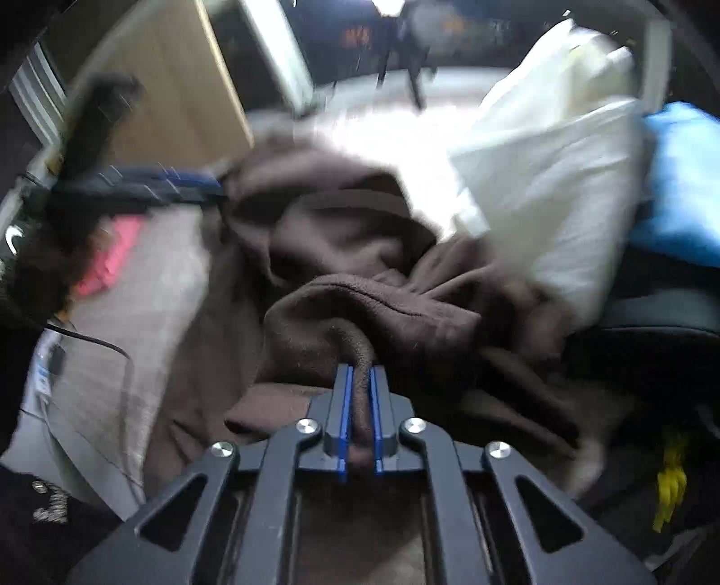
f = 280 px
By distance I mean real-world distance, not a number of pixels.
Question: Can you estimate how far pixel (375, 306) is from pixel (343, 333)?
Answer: around 0.017 metres

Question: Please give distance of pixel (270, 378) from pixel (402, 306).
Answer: around 0.068 metres

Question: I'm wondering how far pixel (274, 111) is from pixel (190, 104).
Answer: around 0.220 metres

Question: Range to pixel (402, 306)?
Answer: around 0.113 metres

